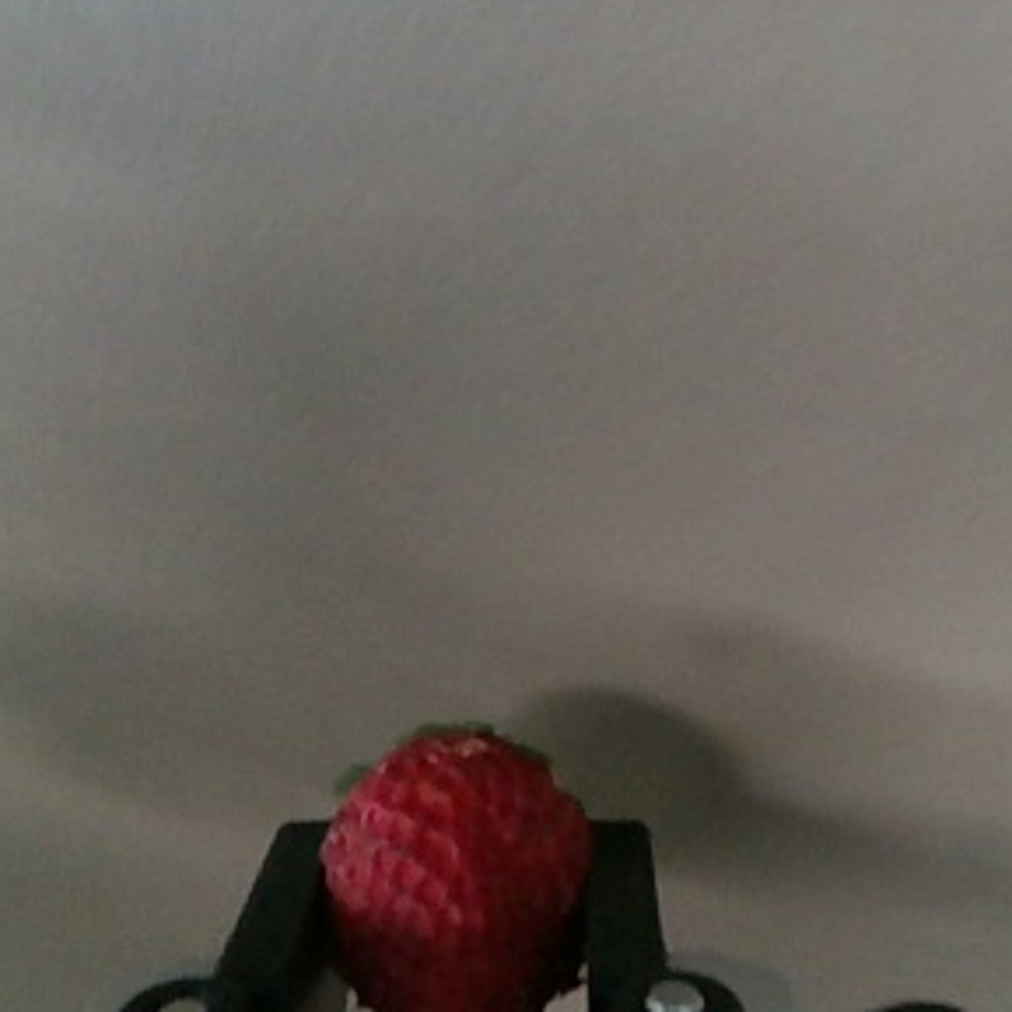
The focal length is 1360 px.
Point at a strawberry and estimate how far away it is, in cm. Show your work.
Location: (460, 894)
Edge pixels: (359, 785), (557, 993)
Size in pixels = √((557 − 359)² + (993 − 785)²) = 287 px
True size ≈ 3.0 cm
Distance = focal length × true size / size in pixels = 1360 × 3.0 / 287 = 14.2 cm
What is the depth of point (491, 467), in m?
0.159
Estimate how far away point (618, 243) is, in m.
0.146
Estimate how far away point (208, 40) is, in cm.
15.2
